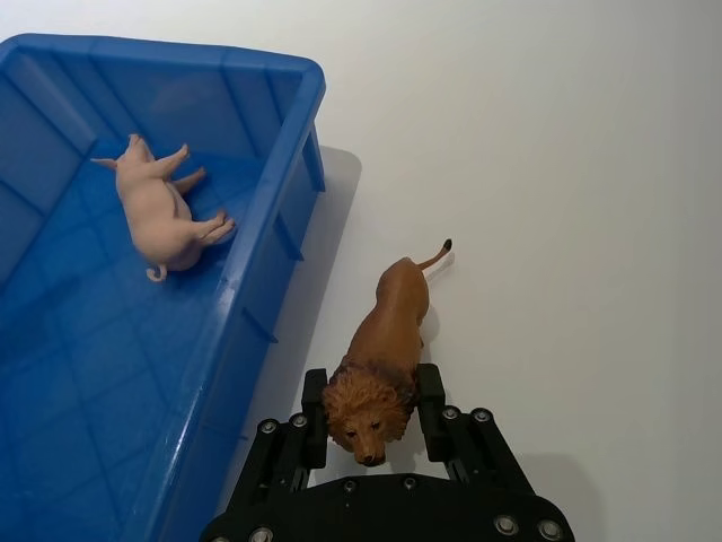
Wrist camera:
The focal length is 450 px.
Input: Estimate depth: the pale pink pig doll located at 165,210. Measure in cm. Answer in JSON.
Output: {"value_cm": 22.6}
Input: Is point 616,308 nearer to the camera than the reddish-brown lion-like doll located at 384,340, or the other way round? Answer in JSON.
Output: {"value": "reddish-brown lion-like doll located at 384,340"}
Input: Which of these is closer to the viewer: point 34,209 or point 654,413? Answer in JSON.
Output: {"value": "point 654,413"}
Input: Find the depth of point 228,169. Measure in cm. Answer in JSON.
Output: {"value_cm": 27.1}
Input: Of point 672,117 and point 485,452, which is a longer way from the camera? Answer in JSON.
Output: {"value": "point 672,117"}
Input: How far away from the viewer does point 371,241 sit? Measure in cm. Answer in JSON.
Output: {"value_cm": 24.8}
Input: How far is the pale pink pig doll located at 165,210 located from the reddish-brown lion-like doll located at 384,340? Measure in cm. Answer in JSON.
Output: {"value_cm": 13.4}
